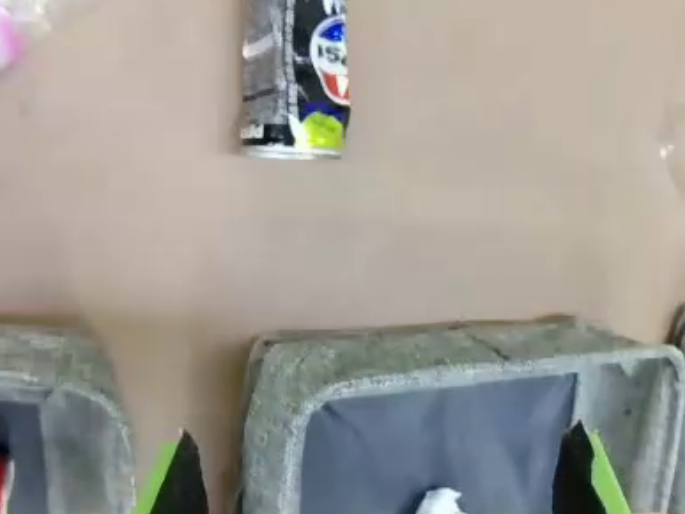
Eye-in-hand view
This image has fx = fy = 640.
- Give me the range from the camera to point (x=326, y=176).
[A] 164 mm
[B] 75 mm
[C] 355 mm
[D] 772 mm
- C
- How much more distant than point (x=98, y=295) is point (x=445, y=410)?
[A] 130 mm
[B] 80 mm
- B
- Does point (x=669, y=43) lie farther from the camera than point (x=436, y=486)?
[A] No
[B] Yes
- B
